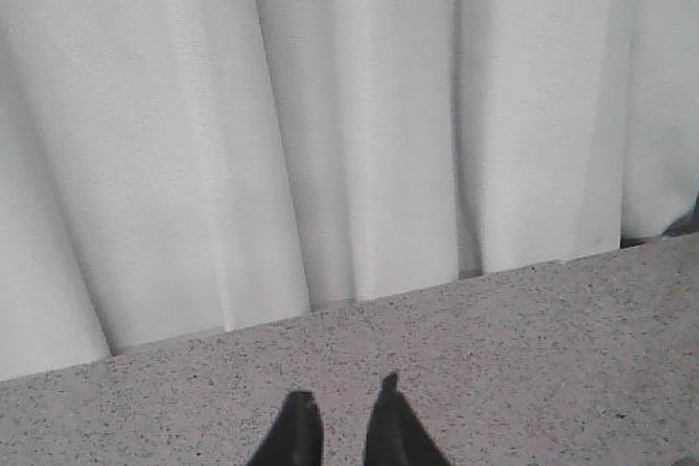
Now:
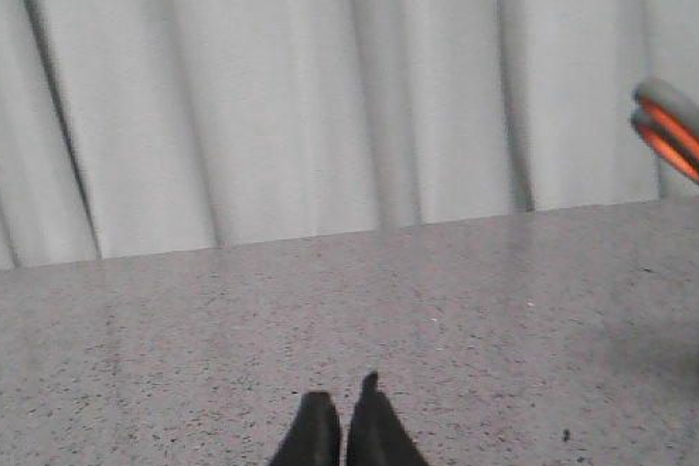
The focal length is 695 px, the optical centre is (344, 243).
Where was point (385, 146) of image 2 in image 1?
[312, 218]
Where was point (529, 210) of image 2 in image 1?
[478, 269]
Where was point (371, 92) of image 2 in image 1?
[293, 163]
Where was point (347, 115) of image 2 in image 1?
[264, 206]
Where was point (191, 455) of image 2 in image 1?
out of view
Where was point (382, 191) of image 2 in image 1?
[310, 268]
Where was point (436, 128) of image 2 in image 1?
[375, 204]
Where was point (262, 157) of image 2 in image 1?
[158, 242]
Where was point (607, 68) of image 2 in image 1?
[580, 128]
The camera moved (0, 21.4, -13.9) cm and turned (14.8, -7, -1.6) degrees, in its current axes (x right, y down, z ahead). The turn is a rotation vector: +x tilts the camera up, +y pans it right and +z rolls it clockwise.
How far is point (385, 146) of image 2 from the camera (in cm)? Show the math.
Match in image 1: (312, 218)
Lens distortion: small
With the camera's turn undone = (312, 218) rotated by (-14.8, 7, 1.6) degrees = (396, 401)
Disparity in y = 401 - 146 = 255 px
Pixels from centre = 401 - 243 = 158 px
Depth = (focal length × move down - pixels from centre × move ahead) / disparity = (695 × 21.4 - 158 × (-13.9)) / 255 = (14873 - (-2196.2)) / 255 = 17069.2 / 255 = 66.9 cm
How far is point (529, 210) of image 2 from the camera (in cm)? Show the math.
Match in image 1: (478, 269)
Lens distortion: small
With the camera's turn undone = (478, 269) rotated by (-14.8, 7, 1.6) degrees = (574, 464)
Disparity in y = 464 - 210 = 254 px
Pixels from centre = 464 - 243 = 221 px
Depth = (focal length × move down - pixels from centre × move ahead) / disparity = (695 × 21.4 - 221 × (-13.9)) / 254 = (14873 - (-3071.9)) / 254 = 17944.9 / 254 = 70.6 cm
